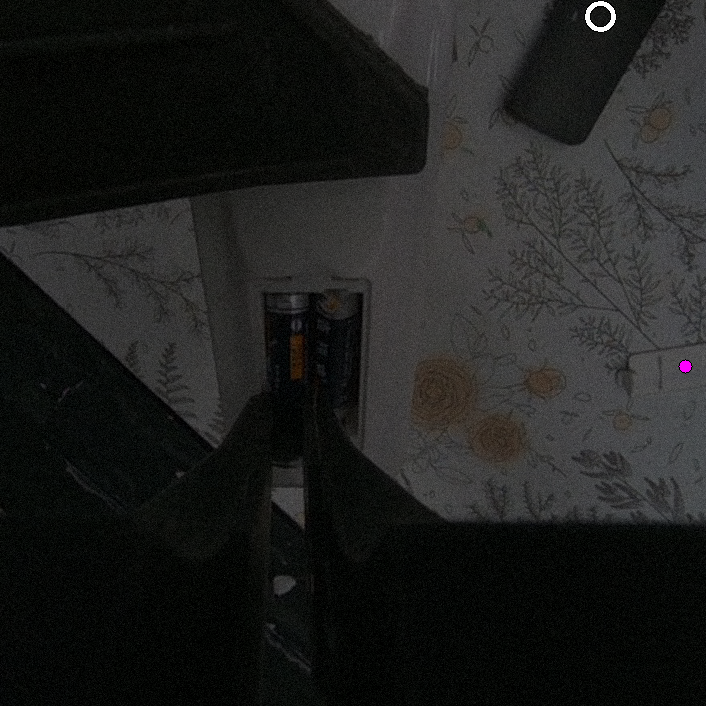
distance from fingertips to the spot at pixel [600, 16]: 22.5 centimeters
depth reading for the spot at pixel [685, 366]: 31.2 centimeters
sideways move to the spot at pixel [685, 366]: right by 19.6 centimeters
